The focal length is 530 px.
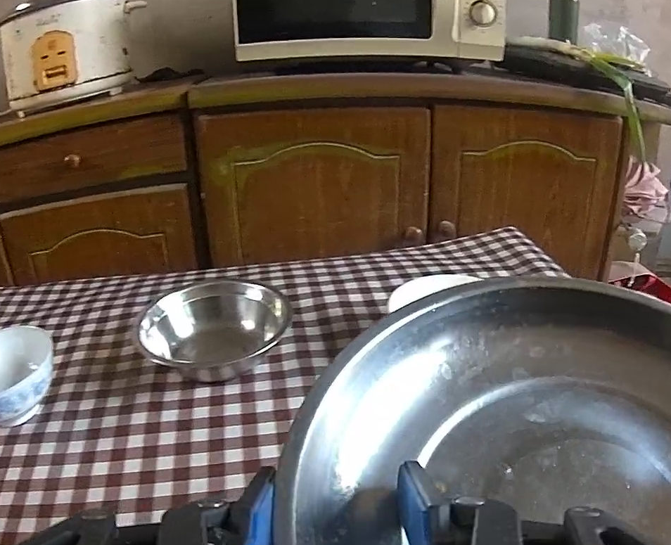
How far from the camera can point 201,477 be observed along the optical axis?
39.6 centimetres

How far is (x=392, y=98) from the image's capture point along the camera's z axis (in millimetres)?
798

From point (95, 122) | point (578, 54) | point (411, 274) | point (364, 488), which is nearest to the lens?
point (364, 488)

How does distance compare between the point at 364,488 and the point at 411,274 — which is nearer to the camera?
the point at 364,488

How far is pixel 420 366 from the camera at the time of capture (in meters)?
0.187

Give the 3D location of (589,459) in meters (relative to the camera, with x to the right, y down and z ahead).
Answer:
(0.094, 0.066, 0.167)

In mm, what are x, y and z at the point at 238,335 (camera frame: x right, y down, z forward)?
(-106, 67, 563)

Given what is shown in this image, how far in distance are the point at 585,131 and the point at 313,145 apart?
1.576 ft

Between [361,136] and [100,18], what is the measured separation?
544 mm

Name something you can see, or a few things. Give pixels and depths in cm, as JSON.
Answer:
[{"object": "blue-and-white bowl", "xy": [0, 373], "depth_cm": 47.2}, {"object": "rice cooker", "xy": [63, 49], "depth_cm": 80.0}, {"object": "wide steel plate", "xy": [556, 443], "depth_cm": 17.3}, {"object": "steel bowl", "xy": [214, 327], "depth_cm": 56.8}, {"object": "checked table", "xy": [98, 443], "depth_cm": 42.9}]

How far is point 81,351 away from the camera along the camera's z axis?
561 millimetres

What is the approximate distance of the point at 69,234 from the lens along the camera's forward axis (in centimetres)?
84.0

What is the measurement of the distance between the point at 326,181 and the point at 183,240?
26.2cm

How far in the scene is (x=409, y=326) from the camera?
7.30 inches

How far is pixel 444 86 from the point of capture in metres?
0.794

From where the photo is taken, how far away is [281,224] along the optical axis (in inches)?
34.26

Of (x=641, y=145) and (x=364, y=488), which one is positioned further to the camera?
(x=641, y=145)

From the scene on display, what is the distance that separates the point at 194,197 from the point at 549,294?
0.742m
